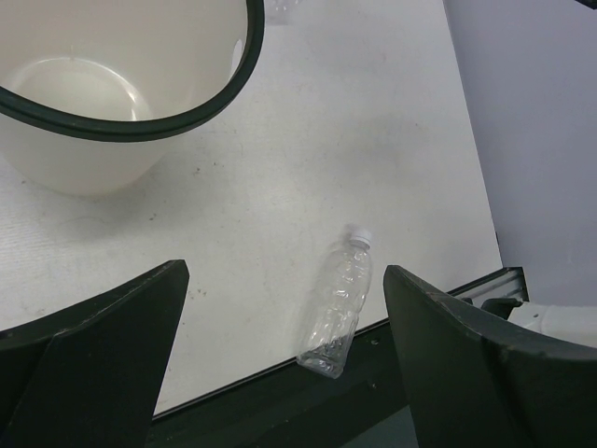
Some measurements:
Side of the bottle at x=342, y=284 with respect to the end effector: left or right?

right

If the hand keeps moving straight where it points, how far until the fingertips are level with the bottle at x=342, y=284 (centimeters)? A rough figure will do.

19 centimeters

